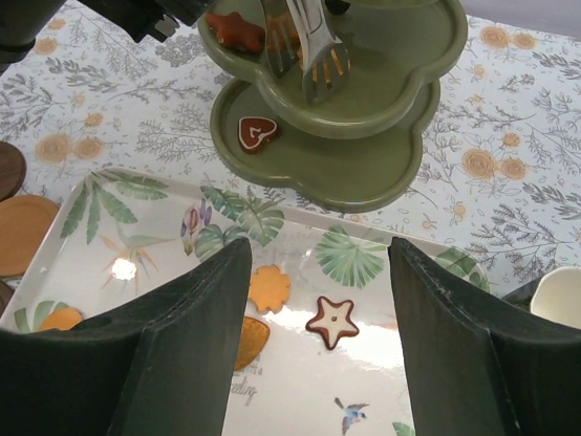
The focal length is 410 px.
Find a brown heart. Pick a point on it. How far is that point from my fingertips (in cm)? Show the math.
Where the fingertips would meet: pixel (319, 247), depth ≈ 14.9 cm
Brown heart: pixel (258, 131), depth ≈ 47.6 cm
Forward = object depth − fingertip depth = 47.6 − 14.9 = 32.7 cm
Right of the fingertips ≈ -7.3 cm
Down from the fingertips ≈ -9.2 cm
Total distance = √(forward² + right² + down²) = √(32.7² + (-7.3)² + (-9.2)²) = 34.7 cm
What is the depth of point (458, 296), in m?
0.090
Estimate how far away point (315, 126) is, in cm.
32.6
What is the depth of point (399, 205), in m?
0.457
